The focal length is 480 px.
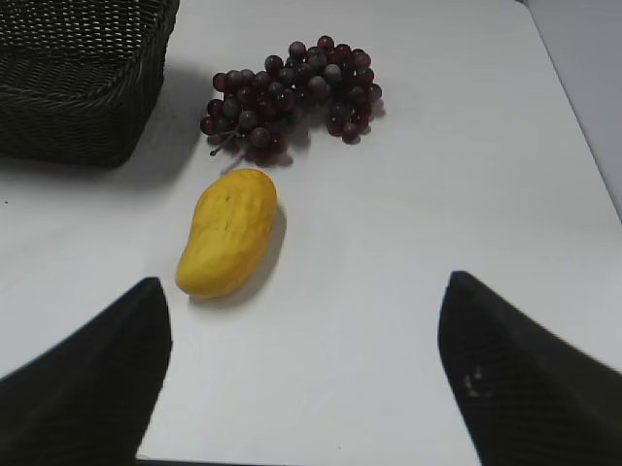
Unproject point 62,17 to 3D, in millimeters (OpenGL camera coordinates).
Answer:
(-255, 201, -489)

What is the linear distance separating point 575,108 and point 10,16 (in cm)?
60.2

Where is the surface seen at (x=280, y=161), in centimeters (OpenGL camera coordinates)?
(-3.2, 5.2, -46.0)

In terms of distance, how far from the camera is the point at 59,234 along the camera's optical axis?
0.401 m

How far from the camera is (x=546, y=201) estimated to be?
1.450ft

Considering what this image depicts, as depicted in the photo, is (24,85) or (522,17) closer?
(24,85)

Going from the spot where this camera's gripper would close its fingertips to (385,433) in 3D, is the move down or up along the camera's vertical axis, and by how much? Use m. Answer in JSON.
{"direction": "down", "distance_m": 0.118}

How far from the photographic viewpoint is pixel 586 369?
75mm

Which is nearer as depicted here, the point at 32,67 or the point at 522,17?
the point at 32,67

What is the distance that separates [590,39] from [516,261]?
27.2 centimetres

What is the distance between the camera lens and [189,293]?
13.64 inches

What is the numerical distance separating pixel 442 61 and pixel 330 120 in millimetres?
182

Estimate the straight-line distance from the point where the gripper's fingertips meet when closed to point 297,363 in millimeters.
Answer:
235

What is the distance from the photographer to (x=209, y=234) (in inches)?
13.76

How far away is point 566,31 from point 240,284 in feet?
1.542

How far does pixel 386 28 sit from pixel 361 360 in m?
0.433

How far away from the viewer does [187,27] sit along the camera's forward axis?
23.24 inches

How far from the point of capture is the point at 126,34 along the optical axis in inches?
19.36

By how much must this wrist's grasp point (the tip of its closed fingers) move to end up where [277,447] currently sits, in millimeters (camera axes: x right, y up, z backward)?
(-22, -124, -187)

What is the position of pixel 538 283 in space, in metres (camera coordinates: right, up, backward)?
(0.183, -0.056, -0.389)

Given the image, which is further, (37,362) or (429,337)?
(429,337)

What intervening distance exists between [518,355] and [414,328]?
29.0 cm

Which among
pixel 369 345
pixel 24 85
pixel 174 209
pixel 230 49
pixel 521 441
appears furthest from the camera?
pixel 230 49

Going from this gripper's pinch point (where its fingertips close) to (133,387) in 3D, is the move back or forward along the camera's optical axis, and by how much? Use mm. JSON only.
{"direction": "back", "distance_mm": 21}

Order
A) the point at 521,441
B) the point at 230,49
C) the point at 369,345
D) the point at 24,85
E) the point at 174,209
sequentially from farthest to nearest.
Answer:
the point at 230,49 > the point at 24,85 > the point at 174,209 > the point at 369,345 > the point at 521,441

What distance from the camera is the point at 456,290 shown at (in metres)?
0.107

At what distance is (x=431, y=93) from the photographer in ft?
1.740
